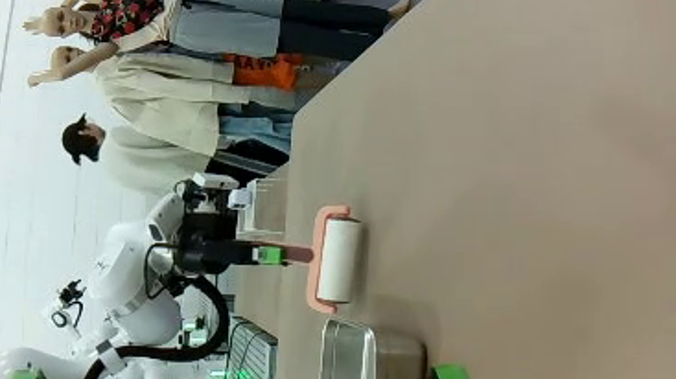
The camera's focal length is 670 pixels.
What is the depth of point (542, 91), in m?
0.458
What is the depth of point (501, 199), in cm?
50.8
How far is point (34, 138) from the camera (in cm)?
399.2
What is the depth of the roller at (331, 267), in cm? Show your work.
True size ≈ 13.6 cm
Edges: (323, 312), (343, 207)
Apparent size = sqrt((343 - 323)^2 + (312 - 207)^2) = 107 px
Distance = focal length * true size / apparent size = 670 * 13.6 / 107 = 85.2 cm
